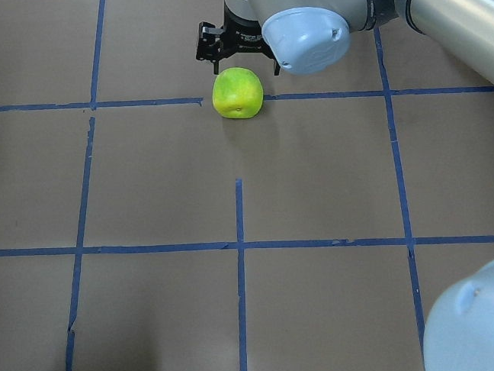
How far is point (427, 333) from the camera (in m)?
0.255
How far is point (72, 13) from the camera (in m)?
0.981
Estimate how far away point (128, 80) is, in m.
0.909
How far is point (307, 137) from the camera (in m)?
0.850
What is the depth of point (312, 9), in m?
0.494
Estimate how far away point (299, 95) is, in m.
0.878
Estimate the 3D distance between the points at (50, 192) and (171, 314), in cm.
26.8
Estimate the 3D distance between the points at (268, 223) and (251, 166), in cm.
9.1
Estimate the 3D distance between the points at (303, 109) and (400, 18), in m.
0.359
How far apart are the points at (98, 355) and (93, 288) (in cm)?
8.9
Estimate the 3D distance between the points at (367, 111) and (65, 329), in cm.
55.9
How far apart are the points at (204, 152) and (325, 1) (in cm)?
40.5
